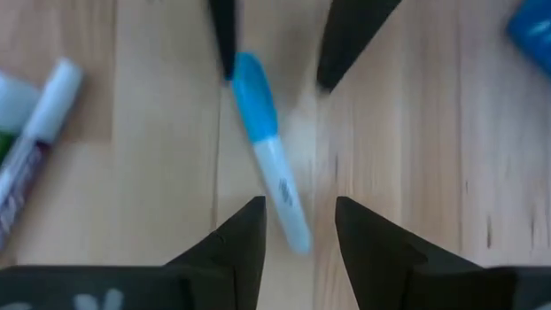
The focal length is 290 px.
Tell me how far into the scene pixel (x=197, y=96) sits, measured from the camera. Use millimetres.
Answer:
122mm
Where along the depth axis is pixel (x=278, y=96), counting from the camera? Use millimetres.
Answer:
129mm
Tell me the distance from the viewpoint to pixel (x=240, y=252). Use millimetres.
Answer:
64mm
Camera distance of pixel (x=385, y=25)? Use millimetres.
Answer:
139mm
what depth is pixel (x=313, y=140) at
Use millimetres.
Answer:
131mm
